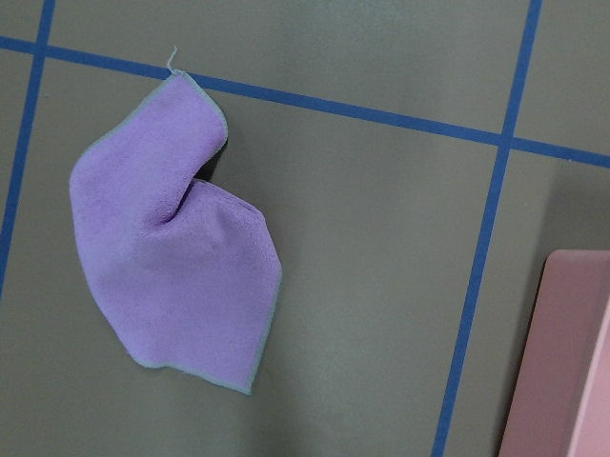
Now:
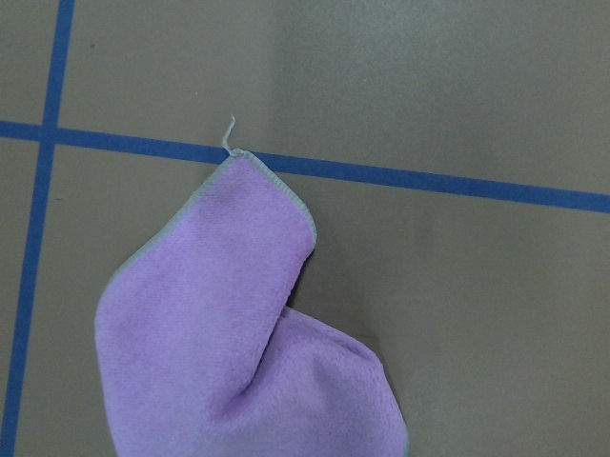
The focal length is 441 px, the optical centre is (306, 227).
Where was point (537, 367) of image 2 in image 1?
[369, 230]
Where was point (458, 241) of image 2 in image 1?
[324, 144]
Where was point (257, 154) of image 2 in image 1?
[191, 74]
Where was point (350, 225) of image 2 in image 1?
[252, 128]
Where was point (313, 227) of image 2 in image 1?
[225, 125]
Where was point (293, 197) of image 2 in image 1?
[213, 105]
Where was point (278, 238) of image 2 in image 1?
[200, 129]
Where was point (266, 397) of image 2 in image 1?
[182, 221]
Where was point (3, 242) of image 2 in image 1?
[3, 125]
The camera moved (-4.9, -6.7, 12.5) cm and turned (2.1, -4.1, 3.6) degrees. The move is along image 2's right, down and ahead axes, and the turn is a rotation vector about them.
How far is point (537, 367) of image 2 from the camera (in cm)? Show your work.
Same point in image 1: (369, 230)
Lens distortion: small
Corrected for the turn = (369, 230) rotated by (-2.1, 4.1, -3.6) degrees = (402, 241)
Shift in x = 402 - 537 = -135 px
Pixels from centre = 402 - 306 = 96 px
Depth = (focal length * move right - pixels from centre * move ahead) / shift = (441 * (-4.9) - 96 * 12.5) / (-135) = (-2160.9 - 1200) / (-135) = -3360.9 / (-135) = 24.9 cm
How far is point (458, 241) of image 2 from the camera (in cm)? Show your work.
Same point in image 1: (324, 144)
Lens distortion: small
Corrected for the turn = (324, 144) rotated by (-2.1, 4.1, -3.6) degrees = (351, 158)
Shift in x = 351 - 458 = -107 px
Pixels from centre = 351 - 306 = 45 px
Depth = (focal length * move right - pixels from centre * move ahead) / shift = (441 * (-4.9) - 45 * 12.5) / (-107) = (-2160.9 - 562.5) / (-107) = -2723.4 / (-107) = 25.5 cm
